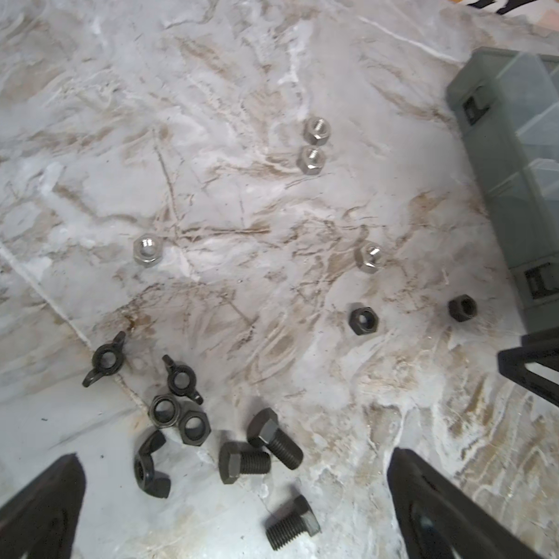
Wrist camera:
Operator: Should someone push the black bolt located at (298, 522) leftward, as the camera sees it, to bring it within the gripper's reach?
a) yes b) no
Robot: a
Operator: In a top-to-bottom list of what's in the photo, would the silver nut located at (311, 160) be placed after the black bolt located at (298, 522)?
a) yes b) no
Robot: b
